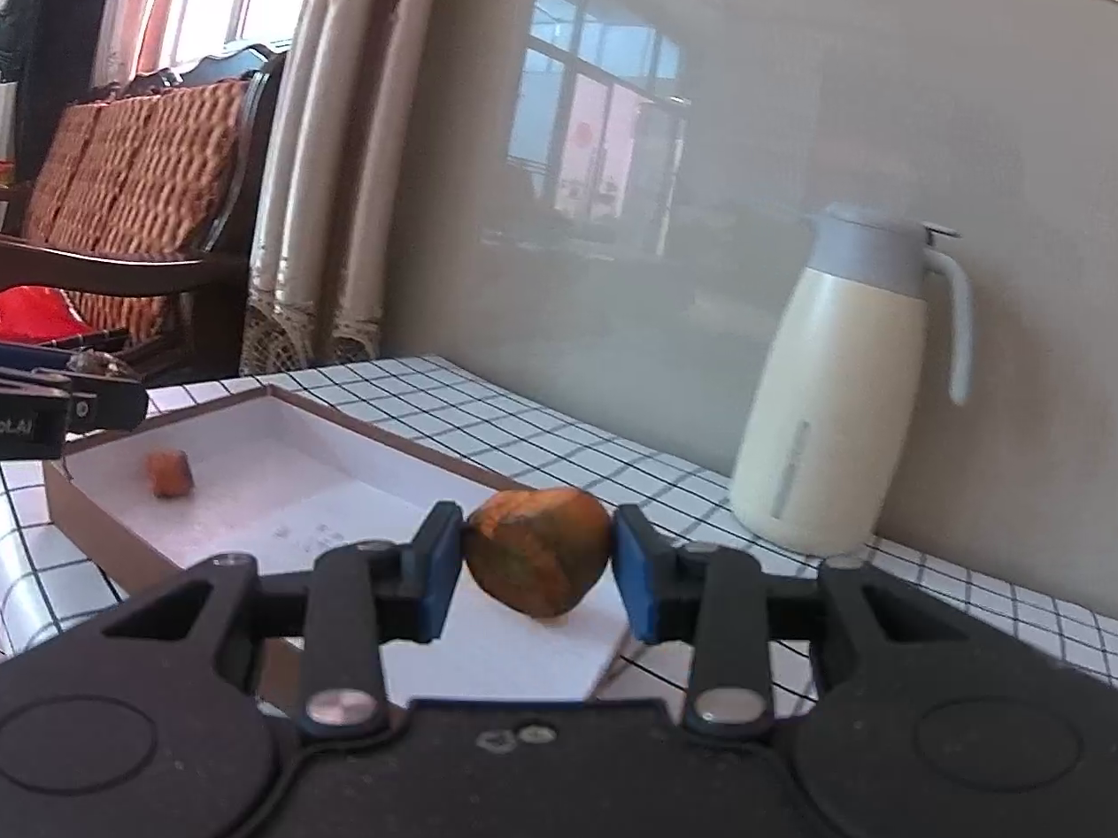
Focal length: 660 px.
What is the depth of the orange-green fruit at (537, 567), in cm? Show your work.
Actual span: about 2.8 cm
Opposite edges: (537, 489), (537, 618)
Span in the image = 618 - 489 = 129 px
Depth = focal length * actual span / span in the image = 660 * 2.8 / 129 = 14.3 cm
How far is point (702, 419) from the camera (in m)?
0.659
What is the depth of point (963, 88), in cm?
47.2
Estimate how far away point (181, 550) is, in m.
0.340
